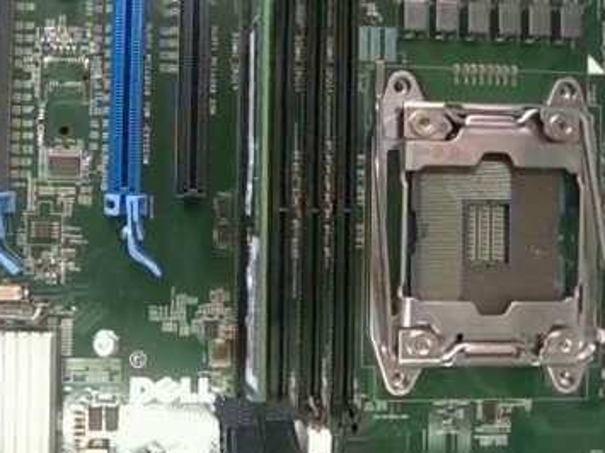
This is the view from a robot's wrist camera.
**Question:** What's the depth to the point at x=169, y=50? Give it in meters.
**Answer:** 0.208 meters, roughly.

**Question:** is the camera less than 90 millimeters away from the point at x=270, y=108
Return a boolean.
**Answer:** False

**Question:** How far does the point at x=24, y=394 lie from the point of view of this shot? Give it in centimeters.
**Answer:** 19.6 centimeters from the camera.

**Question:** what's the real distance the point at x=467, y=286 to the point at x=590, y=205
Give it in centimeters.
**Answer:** Looks like 5.0 centimeters.

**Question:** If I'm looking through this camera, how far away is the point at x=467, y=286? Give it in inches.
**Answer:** Estimated at 8.9 inches.

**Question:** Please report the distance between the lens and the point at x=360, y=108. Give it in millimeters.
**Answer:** I'd estimate 219 millimeters.

